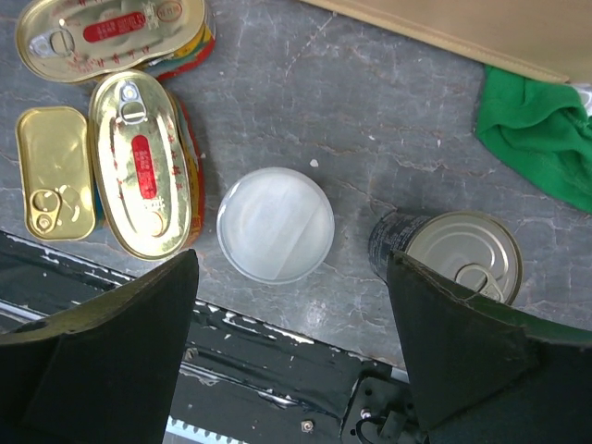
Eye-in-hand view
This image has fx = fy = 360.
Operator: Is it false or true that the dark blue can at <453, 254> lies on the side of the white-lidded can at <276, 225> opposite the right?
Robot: False.
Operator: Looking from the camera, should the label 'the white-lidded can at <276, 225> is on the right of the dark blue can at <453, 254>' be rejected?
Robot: Yes.
